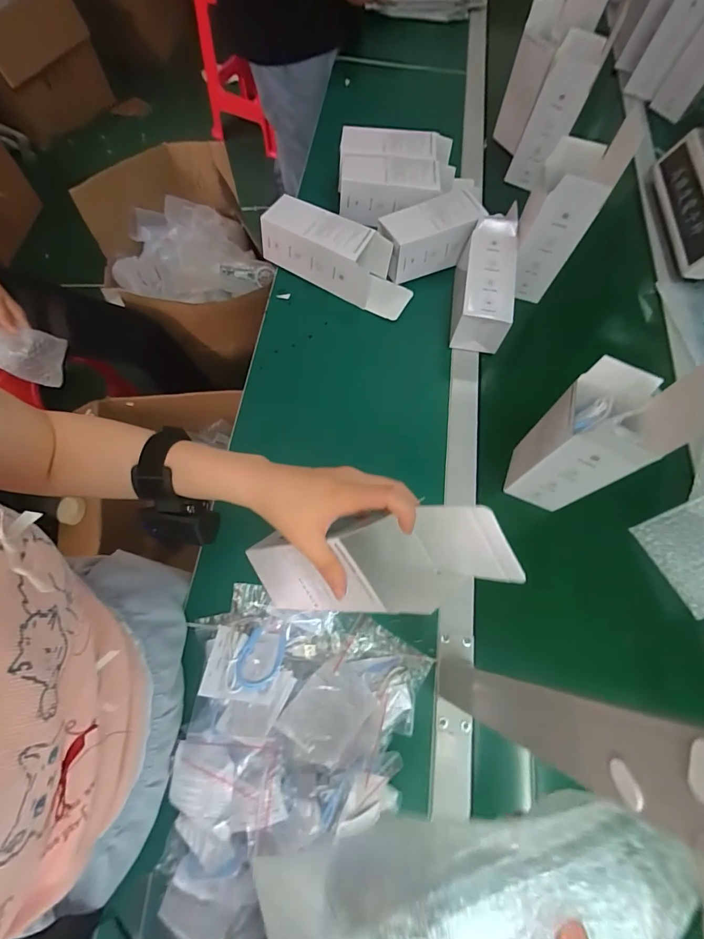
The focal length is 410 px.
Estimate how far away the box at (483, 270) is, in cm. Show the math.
Opposite edges: (490, 216), (479, 353)
True size ≈ 21.5 cm
Size in the image = √((490 − 479)² + (353 − 216)²) = 137 px
Distance from the camera = focal length × true size / size in the image = 410 × 21.5 / 137 = 64.3 cm
